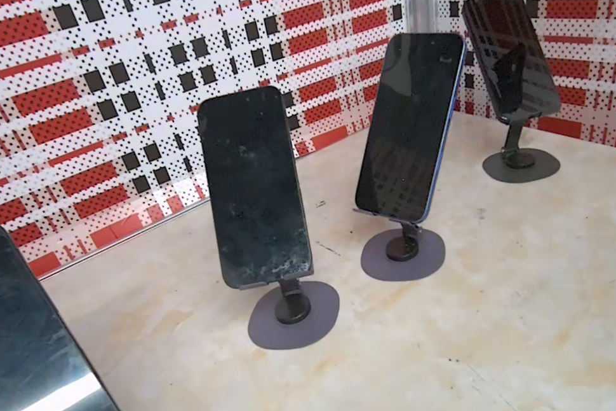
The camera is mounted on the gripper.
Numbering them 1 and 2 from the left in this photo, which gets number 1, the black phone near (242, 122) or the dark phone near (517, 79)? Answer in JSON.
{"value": "the black phone"}
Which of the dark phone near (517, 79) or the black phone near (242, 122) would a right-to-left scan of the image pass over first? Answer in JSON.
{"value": "the dark phone"}
